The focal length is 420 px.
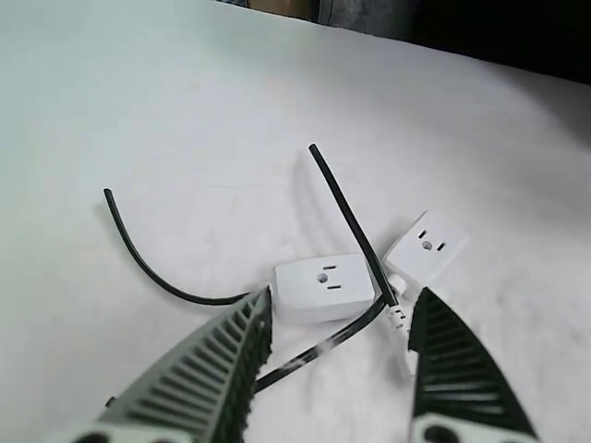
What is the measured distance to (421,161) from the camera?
0.273 m

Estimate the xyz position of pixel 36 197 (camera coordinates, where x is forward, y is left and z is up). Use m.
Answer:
(0.233, 0.139, 0.011)

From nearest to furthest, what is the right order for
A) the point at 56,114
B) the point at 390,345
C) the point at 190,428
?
the point at 190,428 → the point at 390,345 → the point at 56,114

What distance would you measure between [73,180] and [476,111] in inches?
10.68

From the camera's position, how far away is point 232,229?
231 mm

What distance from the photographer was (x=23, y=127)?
0.263 metres

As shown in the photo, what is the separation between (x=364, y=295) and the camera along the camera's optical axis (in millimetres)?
190

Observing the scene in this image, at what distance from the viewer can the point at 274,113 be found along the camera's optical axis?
0.287 metres

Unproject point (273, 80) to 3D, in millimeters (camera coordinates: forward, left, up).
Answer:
(306, 10, 99)

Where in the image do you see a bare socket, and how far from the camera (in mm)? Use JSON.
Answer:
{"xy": [324, 284], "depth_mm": 194}

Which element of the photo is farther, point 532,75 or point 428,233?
point 532,75

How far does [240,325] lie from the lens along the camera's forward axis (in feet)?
0.363

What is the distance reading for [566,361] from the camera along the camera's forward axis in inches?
7.96

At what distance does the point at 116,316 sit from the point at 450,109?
254mm

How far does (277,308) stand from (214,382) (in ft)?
0.323

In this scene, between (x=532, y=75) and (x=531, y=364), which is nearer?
(x=531, y=364)

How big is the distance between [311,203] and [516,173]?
13.7 centimetres

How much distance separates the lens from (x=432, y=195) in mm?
259
